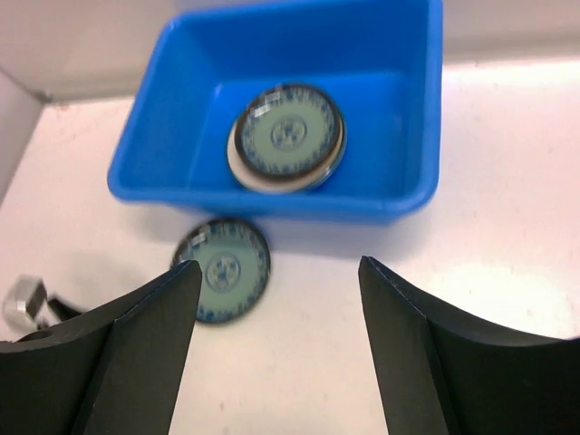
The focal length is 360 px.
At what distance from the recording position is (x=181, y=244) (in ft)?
1.690

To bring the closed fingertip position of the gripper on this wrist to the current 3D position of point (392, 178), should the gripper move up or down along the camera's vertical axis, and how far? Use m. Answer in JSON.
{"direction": "up", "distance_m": 0.074}

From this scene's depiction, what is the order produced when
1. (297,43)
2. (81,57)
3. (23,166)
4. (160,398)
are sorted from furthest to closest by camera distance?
(23,166)
(81,57)
(297,43)
(160,398)

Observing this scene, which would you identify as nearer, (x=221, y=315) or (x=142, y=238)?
(x=221, y=315)

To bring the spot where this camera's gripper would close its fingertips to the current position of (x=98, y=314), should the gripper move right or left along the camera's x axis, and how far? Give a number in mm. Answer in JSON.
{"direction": "left", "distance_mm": 44}

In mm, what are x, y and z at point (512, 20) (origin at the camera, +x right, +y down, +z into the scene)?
(291, -263, 466)

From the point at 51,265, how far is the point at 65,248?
0.114 feet

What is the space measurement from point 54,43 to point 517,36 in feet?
2.454

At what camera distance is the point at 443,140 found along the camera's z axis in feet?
1.583

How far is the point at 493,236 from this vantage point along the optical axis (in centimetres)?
42.1

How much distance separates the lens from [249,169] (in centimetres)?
50.1

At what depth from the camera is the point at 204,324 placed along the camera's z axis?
1.561ft

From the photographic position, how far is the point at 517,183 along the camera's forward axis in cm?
43.6

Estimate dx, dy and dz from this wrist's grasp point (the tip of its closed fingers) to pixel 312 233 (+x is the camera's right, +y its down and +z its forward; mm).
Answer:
(33, -1, 333)

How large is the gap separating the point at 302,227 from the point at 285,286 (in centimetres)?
8.4

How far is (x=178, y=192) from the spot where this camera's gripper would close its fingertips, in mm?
291

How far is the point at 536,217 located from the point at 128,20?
0.643 meters

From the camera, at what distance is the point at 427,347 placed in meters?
0.074

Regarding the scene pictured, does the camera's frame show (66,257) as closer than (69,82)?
Yes

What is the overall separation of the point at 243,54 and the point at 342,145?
231 millimetres

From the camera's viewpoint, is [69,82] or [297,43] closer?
[297,43]

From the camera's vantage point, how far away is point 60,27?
0.593 meters

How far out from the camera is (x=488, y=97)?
488mm

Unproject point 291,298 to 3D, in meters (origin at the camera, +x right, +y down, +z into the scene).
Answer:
(0.000, 0.100, 0.458)

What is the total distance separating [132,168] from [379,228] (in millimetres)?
331

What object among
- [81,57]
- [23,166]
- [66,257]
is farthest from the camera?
[23,166]

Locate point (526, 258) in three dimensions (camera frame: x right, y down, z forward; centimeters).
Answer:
(26.7, 4.4, 40.3)
